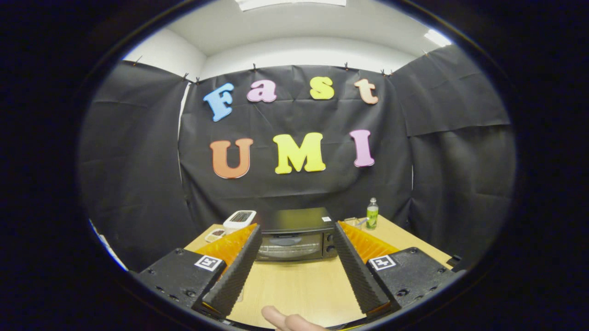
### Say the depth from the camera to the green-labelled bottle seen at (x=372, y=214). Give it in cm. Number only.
67.7

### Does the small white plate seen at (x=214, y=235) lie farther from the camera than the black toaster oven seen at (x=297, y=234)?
yes

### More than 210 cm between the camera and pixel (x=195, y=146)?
no

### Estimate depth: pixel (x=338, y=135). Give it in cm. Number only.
113.1

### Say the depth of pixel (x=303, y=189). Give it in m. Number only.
1.072

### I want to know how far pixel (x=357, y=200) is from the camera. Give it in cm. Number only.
107.1

